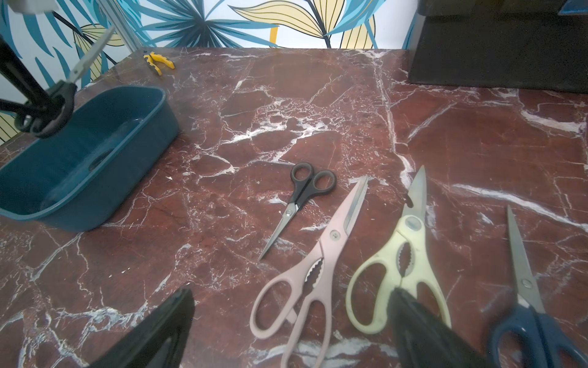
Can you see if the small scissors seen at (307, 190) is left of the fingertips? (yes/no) no
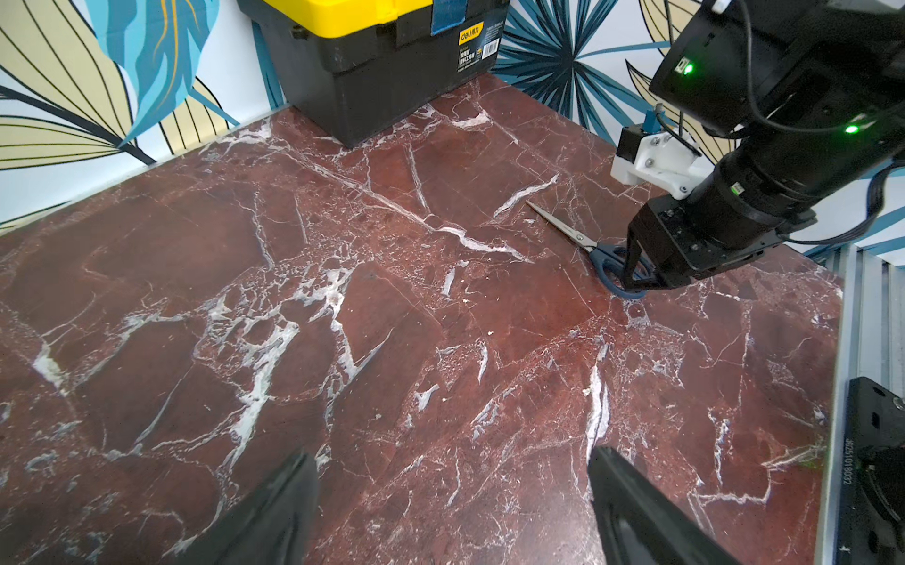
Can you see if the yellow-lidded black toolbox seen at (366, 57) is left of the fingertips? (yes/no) yes
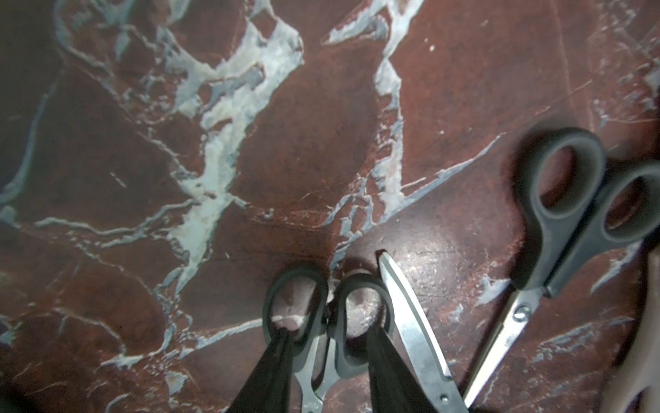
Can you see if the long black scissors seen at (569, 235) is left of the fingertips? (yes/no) no
